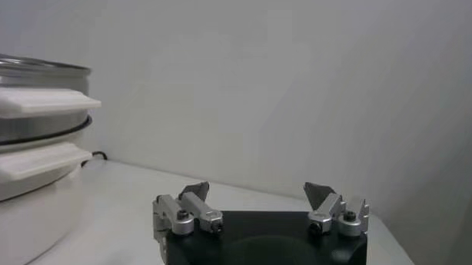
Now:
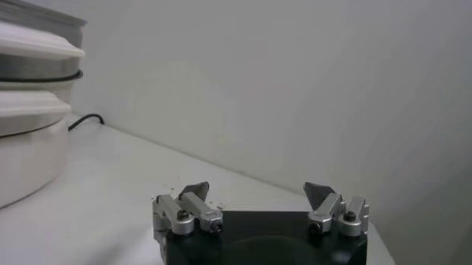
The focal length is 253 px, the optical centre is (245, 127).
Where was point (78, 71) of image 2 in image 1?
[87, 117]
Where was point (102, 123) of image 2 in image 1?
[106, 159]
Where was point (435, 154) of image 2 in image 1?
[424, 144]
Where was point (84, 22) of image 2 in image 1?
[89, 71]
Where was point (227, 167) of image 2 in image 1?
[233, 183]
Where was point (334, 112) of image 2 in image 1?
[327, 118]
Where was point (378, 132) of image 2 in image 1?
[370, 131]
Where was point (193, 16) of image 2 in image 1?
[182, 46]
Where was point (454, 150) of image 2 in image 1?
[441, 138]
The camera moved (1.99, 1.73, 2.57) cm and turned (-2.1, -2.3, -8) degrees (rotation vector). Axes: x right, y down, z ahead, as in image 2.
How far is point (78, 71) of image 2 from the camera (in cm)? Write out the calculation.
In image 1: (87, 117)
Lens distortion: small
Without the rotation = (87, 117) rotated by (2.1, 2.3, 8) degrees = (104, 87)
Shift in x = 104 - 78 = 26 px
Pixels from centre = 104 - 245 = -141 px
Depth = (focal length × move right - pixels from centre × move ahead) / shift = (253 × 1.99 - (-141) × 2.57) / 26 = (503.47 - (-362.37)) / 26 = 865.84 / 26 = 33.3 cm
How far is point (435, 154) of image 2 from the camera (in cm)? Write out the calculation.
In image 1: (424, 144)
Lens distortion: small
Without the rotation = (424, 144) rotated by (2.1, 2.3, 8) degrees = (435, 161)
Shift in y = 161 - 154 = 7 px, too small to triangulate
Estimated depth ≈ 45.9 cm
